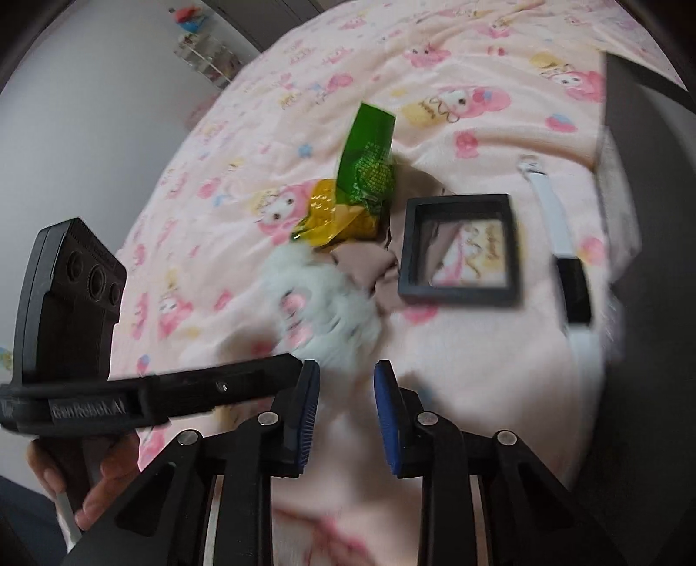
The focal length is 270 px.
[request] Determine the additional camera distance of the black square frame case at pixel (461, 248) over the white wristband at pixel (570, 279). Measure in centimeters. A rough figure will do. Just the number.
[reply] 4
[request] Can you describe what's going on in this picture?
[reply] A black gripper reaches over a pink bedspread printed with cartoon characters, where a few small items are gathered, including a pale fluffy thing, a shiny green and yellow packet, a square frame and a white-strapped band. A hand is holding another black device at the left, and a large dark object stands along the right side.
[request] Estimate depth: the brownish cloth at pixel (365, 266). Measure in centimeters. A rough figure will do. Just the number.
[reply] 17
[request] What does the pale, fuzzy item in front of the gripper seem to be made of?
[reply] Soft, fluffy plush fabric
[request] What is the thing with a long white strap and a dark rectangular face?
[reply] It looks like a wristband or smartwatch.
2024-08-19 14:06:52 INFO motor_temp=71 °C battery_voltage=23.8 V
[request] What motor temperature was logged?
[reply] 71 °C
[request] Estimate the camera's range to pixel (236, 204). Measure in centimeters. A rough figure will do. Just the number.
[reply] 30
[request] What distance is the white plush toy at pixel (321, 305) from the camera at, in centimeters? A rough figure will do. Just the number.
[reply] 15
